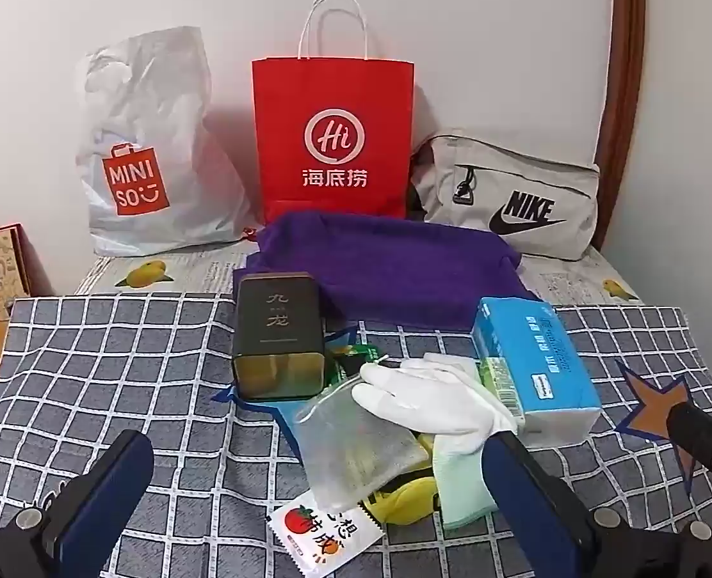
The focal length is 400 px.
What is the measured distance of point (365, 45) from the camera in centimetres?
57.4

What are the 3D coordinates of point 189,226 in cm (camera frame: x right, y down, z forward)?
(-23.3, -9.3, 51.7)

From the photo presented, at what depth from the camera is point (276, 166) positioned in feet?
1.851

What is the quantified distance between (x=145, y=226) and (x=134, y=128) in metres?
0.146

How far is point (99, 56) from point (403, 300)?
0.473m

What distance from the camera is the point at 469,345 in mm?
426

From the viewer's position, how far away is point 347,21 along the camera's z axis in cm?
54.9

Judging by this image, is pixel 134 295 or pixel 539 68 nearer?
pixel 134 295

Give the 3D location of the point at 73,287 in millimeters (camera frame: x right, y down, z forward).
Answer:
(-631, -16, 721)

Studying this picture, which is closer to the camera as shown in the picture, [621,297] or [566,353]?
[566,353]

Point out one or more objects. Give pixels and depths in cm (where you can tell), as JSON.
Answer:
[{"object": "white glove", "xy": [428, 396], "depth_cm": 27.8}, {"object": "checked worktop", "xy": [134, 389], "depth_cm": 33.2}, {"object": "mesh pouch", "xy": [358, 453]}, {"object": "dark tin", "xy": [278, 348], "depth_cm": 31.6}]

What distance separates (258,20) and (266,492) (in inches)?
26.03

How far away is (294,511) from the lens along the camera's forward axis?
0.251m

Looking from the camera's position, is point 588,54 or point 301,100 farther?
point 588,54

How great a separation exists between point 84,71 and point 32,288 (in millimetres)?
606

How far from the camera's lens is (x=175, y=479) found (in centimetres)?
25.8

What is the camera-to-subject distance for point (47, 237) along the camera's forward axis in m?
0.643

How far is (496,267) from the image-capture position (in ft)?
1.778
